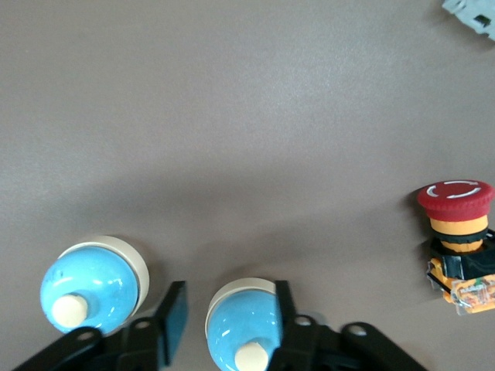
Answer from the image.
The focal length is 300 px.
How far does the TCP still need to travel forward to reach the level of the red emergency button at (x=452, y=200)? approx. 0.008m
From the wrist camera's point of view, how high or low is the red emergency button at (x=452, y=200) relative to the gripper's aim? up by 0.051m
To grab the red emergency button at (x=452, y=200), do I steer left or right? right
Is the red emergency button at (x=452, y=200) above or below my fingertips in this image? above
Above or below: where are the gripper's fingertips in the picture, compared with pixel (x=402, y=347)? above
